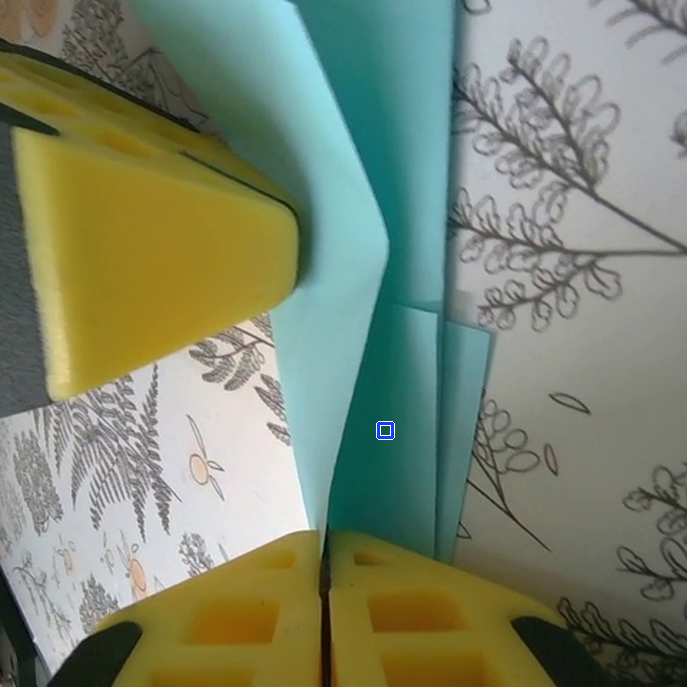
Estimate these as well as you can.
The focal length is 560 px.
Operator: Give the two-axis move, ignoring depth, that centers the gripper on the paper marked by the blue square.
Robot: right: 0.4 inches, up: 0.9 inches
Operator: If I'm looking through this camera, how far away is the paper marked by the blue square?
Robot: 3.4 inches
